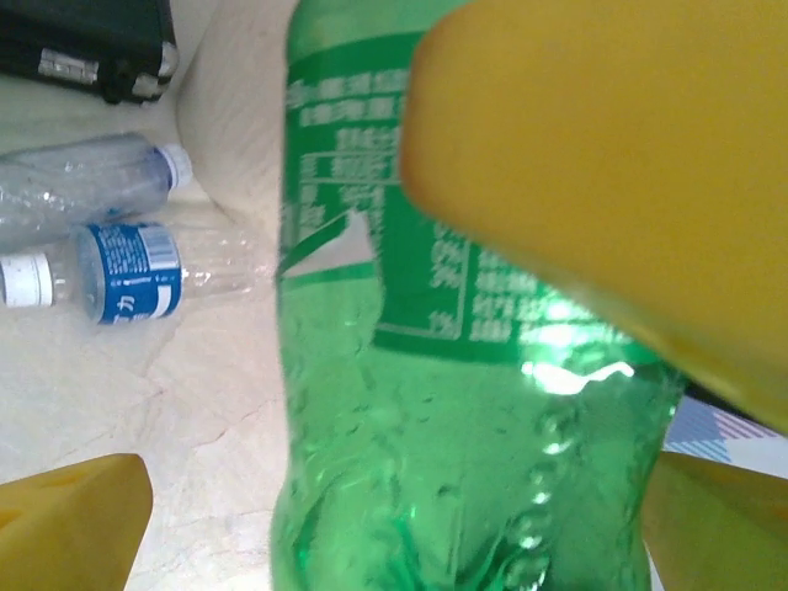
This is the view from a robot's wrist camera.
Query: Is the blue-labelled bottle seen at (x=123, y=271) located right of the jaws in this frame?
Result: no
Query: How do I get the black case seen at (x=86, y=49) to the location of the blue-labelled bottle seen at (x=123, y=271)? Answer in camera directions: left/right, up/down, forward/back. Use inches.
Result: 1.6 inches to the right, 5.7 inches down, 1.1 inches back
